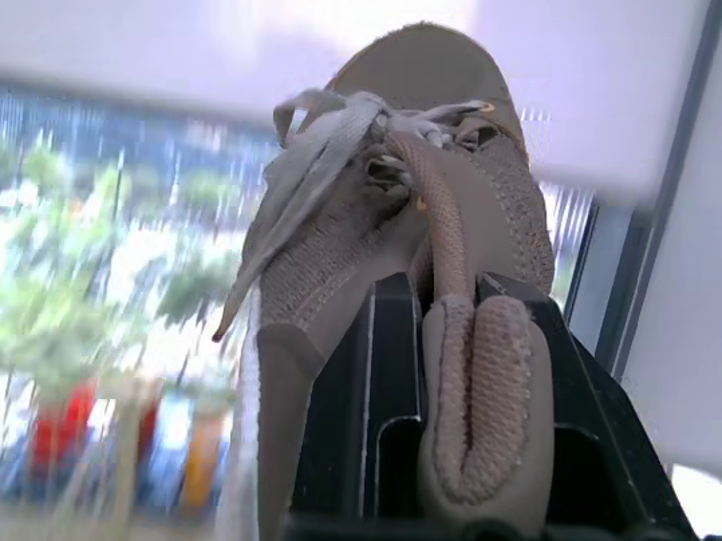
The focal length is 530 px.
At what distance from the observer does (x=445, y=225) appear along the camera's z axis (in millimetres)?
90

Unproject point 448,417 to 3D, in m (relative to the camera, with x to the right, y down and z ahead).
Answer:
(0.010, 0.017, 0.061)

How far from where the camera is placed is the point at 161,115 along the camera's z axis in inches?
34.39

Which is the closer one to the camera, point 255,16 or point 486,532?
point 486,532

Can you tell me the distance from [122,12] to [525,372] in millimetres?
949

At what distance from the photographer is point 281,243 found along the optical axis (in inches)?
5.18

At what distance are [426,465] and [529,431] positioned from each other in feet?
0.04

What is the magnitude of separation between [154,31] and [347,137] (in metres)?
0.84

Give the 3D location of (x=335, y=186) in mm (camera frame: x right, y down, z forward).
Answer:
(-6, -22, 135)

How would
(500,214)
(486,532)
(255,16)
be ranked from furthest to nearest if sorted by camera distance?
(255,16) → (500,214) → (486,532)

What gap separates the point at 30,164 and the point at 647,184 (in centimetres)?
112.4

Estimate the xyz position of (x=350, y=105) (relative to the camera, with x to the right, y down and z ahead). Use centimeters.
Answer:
(-0.3, -4.4, 13.8)

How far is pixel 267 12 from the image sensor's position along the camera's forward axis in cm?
83.2

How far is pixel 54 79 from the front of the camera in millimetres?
844

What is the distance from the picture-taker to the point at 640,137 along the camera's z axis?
0.92 metres

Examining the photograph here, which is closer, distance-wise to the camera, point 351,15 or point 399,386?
point 399,386

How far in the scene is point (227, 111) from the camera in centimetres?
86.9

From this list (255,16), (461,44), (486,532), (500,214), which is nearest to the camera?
(486,532)

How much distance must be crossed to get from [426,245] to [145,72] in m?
0.88

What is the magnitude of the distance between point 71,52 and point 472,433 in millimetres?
971

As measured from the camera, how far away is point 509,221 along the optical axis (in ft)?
0.41

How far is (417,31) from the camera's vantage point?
17.8 cm

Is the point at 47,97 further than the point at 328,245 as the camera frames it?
Yes
